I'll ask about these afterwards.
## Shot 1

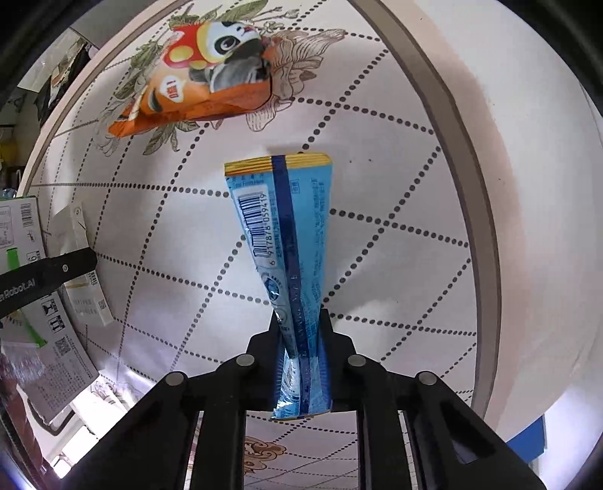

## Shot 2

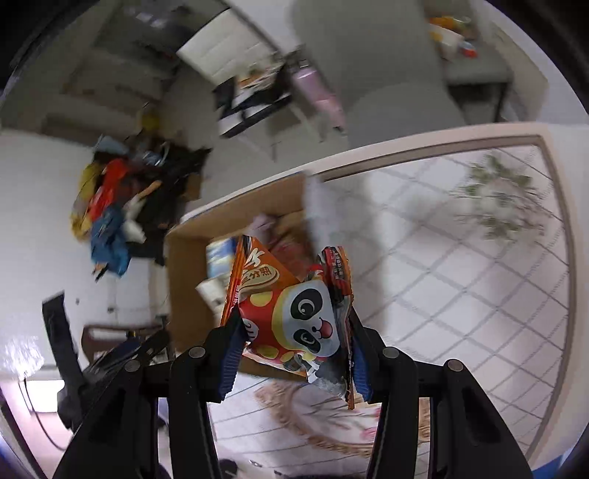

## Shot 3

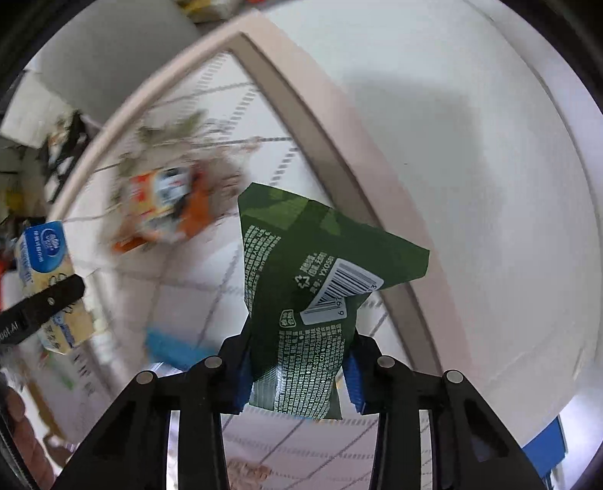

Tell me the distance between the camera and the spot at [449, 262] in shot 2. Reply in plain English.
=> About 25.6 centimeters from the camera.
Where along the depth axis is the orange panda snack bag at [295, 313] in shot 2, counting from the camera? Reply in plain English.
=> 10.2 centimeters.
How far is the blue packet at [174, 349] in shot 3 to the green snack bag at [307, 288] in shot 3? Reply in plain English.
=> Roughly 13.8 centimeters in a straight line.
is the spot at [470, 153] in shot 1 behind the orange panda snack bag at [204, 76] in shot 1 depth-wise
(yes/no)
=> yes
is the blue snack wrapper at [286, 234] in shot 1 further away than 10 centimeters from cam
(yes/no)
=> no
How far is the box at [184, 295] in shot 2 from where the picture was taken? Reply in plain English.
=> It's roughly 43.5 centimeters from the lens.
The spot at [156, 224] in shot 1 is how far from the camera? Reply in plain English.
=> The depth is 11.4 centimeters.
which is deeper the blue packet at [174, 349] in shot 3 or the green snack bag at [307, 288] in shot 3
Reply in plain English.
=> It's the blue packet.
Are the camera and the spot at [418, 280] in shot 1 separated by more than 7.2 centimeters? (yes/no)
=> yes
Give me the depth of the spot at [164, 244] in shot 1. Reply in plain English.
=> I'd estimate 11.7 centimeters.
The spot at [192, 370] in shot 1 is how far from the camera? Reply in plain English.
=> Roughly 13.8 centimeters.
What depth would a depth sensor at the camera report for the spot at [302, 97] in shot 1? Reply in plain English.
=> 9.1 centimeters, roughly.
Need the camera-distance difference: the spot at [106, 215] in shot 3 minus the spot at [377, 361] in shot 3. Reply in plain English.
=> It's 10.4 centimeters deeper.
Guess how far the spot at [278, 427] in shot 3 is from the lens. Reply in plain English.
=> It's about 16.1 centimeters away.
